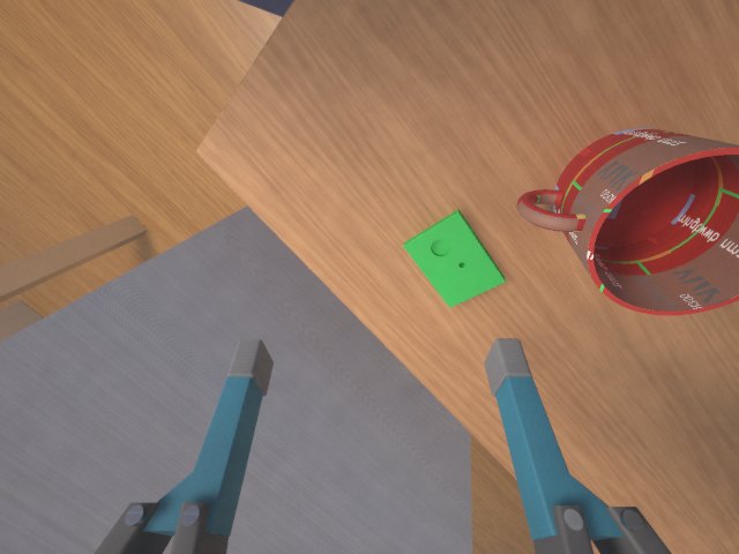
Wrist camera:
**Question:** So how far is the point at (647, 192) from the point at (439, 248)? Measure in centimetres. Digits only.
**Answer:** 14.8

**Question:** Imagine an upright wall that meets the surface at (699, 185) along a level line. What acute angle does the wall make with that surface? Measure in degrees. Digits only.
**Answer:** 3

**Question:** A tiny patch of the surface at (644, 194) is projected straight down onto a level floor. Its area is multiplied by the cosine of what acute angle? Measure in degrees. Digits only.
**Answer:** 0

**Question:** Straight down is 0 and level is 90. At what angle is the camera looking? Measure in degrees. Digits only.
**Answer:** 33

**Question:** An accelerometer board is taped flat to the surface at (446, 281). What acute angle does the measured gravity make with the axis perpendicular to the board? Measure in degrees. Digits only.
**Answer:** 0

